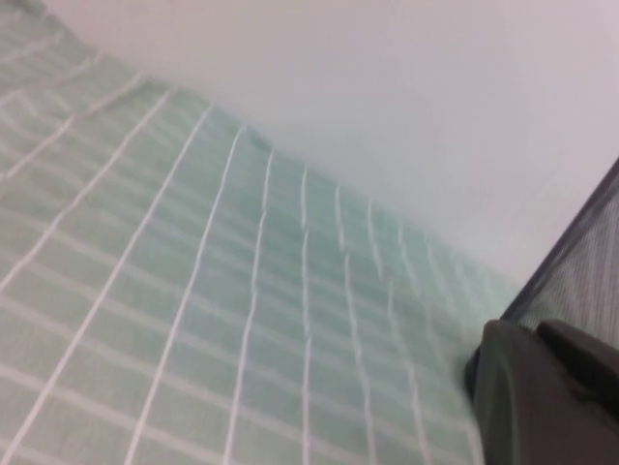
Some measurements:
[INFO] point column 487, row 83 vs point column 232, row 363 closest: point column 232, row 363
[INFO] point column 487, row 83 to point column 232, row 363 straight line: 53 cm
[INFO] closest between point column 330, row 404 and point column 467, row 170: point column 330, row 404
